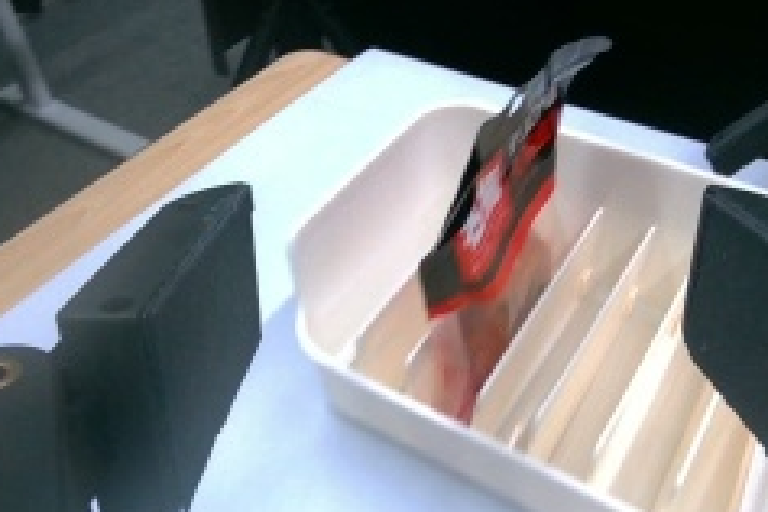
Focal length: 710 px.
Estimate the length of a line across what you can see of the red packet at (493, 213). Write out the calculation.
True size ~ 10.7 cm
Opposite edges: (449, 314), (566, 47)
Apparent size = sqrt((566 - 449)**2 + (314 - 47)**2) = 292 px
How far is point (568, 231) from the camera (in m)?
0.35
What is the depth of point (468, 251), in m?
0.22
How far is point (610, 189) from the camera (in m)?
0.33
